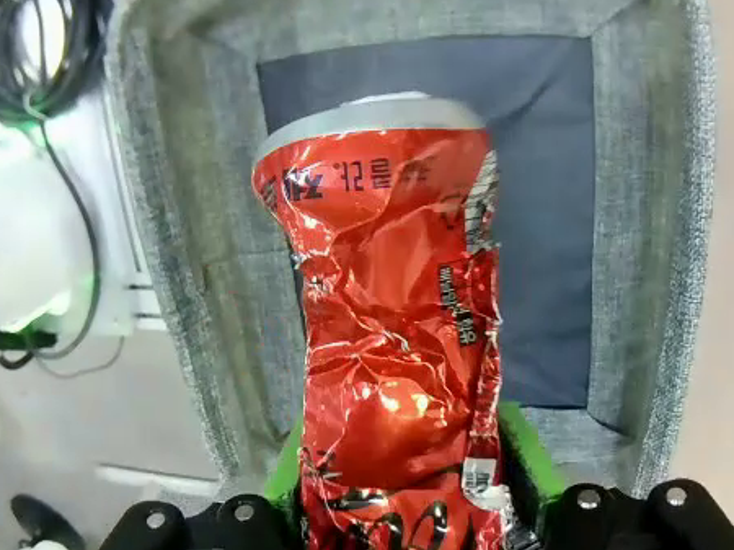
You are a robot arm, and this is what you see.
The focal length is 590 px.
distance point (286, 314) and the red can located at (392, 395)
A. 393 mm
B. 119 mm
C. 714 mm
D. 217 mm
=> D
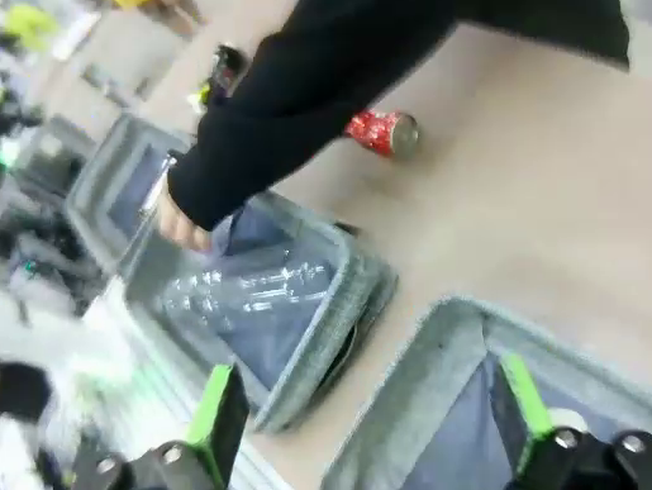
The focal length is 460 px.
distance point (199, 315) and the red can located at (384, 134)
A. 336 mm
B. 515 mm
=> A
